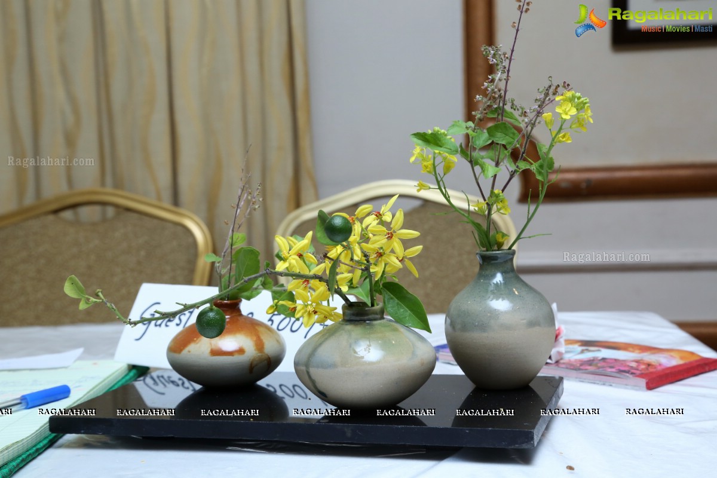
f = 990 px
Give me a length estimate for the ikebana arrangement near <308, 301>. (Unit: inches) Digits only. -> 11.6
What does the handwritten card measure lengthwise, in inches? Digits only. -> 9.2
I'd like the distance from the camera to the small brown glazed vase near <227, 351>. (Unit: inches) Digits only. -> 35.6
